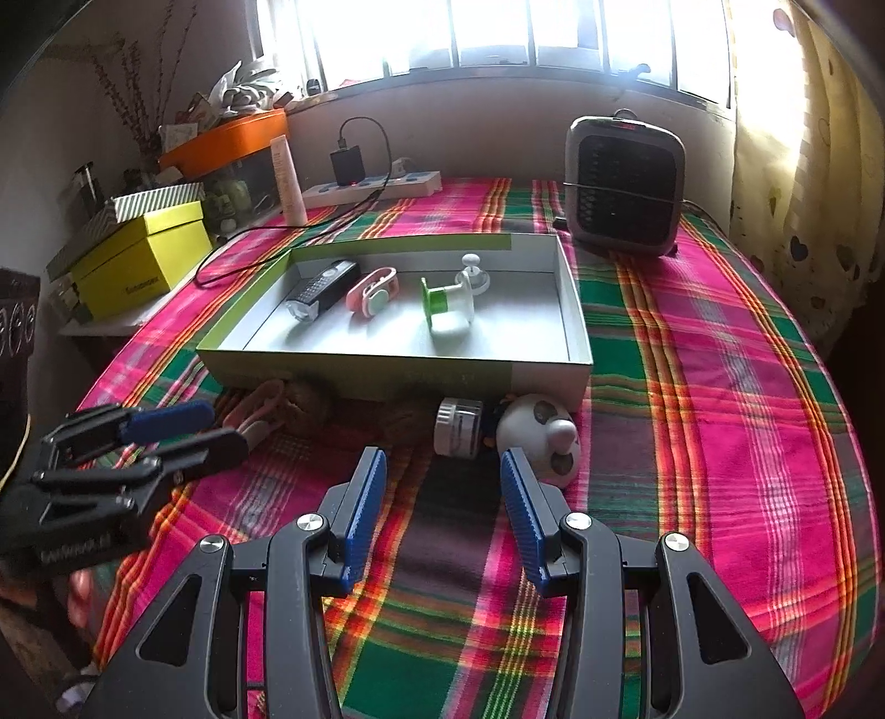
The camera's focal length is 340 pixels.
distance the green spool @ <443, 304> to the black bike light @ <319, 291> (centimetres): 9.8
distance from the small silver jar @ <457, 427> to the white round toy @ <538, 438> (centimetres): 3.4
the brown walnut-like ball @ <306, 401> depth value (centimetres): 16.6
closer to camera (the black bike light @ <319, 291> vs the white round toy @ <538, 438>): white round toy
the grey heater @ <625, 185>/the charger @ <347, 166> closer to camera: grey heater
